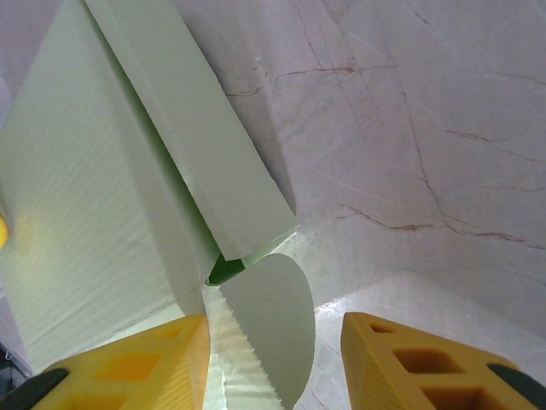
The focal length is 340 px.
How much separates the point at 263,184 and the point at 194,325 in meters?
0.05

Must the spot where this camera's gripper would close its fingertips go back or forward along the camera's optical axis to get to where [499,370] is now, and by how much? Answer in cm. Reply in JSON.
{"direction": "back", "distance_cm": 3.2}

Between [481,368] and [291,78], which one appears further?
[291,78]

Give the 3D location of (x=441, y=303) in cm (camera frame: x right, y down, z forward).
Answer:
(5.5, 3.1, 10.6)

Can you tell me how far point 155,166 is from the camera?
94 millimetres

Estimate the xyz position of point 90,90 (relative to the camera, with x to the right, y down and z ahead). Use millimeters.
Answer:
(-57, -36, 105)

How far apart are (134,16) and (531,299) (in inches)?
5.67

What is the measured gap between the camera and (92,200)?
0.11 m

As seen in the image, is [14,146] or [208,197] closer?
[208,197]

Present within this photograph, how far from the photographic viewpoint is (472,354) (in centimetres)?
6.6

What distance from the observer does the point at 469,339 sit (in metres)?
0.10

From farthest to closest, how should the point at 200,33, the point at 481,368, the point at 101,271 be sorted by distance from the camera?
the point at 200,33
the point at 101,271
the point at 481,368

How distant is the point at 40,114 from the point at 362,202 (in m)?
0.12

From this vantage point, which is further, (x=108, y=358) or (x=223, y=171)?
(x=223, y=171)

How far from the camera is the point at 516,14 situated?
0.274 feet

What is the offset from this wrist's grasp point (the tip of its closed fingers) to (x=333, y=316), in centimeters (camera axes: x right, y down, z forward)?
(2.3, 0.7, 3.4)

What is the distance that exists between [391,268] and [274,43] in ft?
0.29

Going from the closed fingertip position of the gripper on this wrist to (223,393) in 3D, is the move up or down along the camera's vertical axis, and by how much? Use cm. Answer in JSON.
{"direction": "down", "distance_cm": 1.9}

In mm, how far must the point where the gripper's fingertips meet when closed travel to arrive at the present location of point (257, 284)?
14

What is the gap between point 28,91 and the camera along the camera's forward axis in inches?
5.01

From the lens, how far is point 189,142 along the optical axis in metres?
0.10

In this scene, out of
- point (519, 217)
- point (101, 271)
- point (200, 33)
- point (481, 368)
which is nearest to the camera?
point (481, 368)

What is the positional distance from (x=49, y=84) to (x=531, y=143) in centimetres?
15.2

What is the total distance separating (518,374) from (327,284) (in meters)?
0.07

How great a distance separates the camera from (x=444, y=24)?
3.61 inches

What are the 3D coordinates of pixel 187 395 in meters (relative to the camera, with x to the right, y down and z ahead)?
(-0.018, 0.041, 0.072)

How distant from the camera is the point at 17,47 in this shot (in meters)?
0.21
